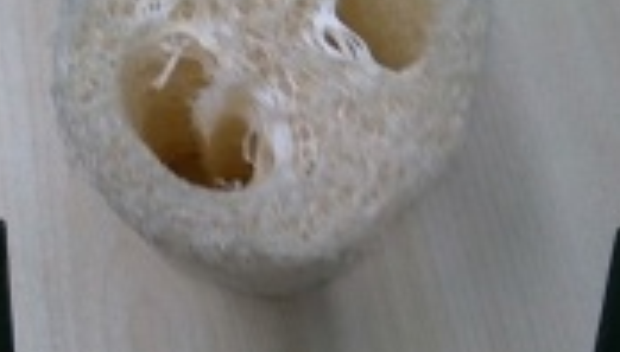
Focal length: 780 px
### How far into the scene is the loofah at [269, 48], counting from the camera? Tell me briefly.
From the lens, the loofah at [269, 48] is about 10.6 cm away.

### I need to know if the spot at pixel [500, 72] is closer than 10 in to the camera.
Yes.

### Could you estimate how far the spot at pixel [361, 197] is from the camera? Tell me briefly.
In camera coordinates, the spot at pixel [361, 197] has a depth of 10.8 cm.

